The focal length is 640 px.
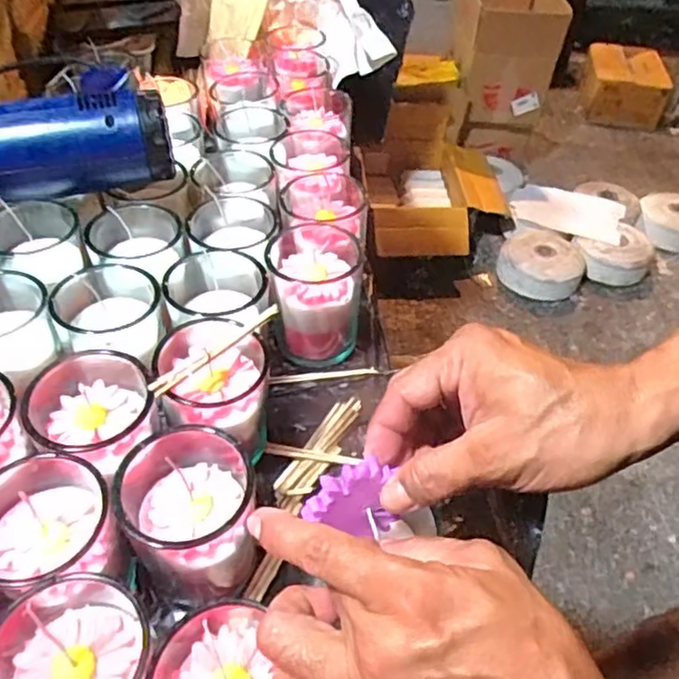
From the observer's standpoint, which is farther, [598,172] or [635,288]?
[598,172]

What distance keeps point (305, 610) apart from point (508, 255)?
1468 mm

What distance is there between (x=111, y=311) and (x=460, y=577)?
0.33 meters

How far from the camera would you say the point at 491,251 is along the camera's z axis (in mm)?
1757

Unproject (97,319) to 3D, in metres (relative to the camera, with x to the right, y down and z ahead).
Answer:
(-0.175, -0.015, 0.460)

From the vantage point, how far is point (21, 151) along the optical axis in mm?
464

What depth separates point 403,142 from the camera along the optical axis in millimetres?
1799

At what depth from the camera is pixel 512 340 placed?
305mm

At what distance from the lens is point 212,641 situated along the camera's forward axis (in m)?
0.30

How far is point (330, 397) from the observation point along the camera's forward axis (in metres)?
0.50

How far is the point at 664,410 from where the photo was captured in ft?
0.94

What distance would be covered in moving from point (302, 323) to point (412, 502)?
0.20m

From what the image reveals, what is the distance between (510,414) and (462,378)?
1.08 inches

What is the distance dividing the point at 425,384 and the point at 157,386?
0.536ft

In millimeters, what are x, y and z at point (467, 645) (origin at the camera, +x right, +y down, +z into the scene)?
(46, 109, 227)

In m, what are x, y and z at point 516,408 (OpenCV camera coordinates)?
(0.079, 0.031, 0.286)

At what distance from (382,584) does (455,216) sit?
1.47 metres

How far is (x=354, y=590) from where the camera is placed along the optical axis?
24.2 centimetres

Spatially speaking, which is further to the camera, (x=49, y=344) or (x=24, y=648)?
(x=49, y=344)

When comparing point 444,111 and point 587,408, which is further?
point 444,111

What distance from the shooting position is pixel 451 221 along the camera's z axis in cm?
161.1

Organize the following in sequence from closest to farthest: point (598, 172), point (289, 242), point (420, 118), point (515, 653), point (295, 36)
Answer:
point (515, 653), point (289, 242), point (295, 36), point (420, 118), point (598, 172)

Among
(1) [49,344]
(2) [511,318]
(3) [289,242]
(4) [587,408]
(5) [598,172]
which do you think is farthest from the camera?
(5) [598,172]
